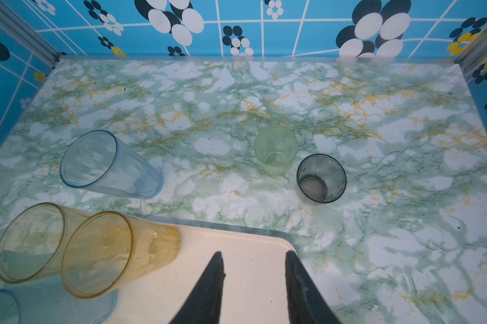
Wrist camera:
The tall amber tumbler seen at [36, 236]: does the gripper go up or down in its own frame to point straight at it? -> down
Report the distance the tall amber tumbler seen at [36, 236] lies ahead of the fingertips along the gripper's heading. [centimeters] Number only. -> 11
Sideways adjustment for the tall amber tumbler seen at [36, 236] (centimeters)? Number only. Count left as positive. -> 29
